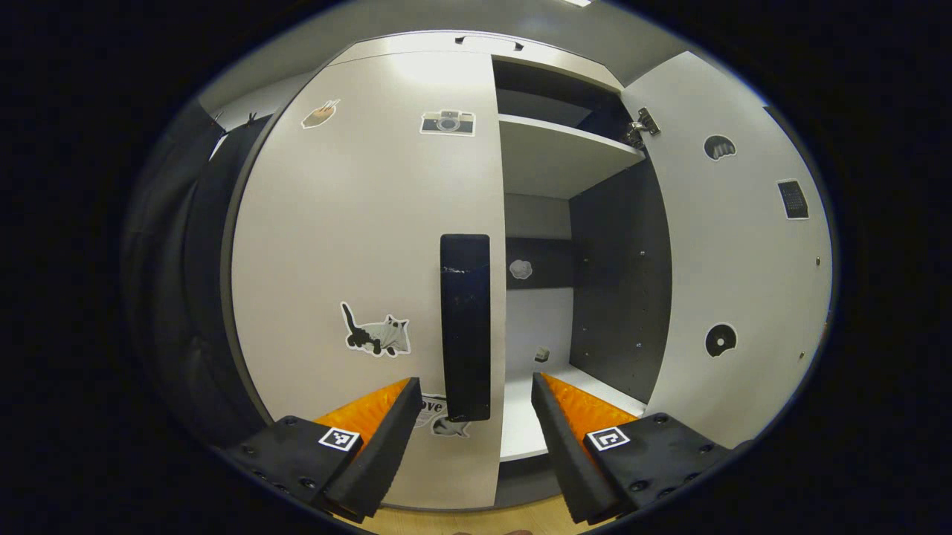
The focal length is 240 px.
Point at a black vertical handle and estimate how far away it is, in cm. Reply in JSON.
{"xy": [464, 247], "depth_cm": 13.8}
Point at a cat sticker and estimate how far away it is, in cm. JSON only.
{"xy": [378, 339], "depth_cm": 16.4}
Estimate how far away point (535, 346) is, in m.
0.492
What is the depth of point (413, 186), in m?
0.171
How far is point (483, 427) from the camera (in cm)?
17.4
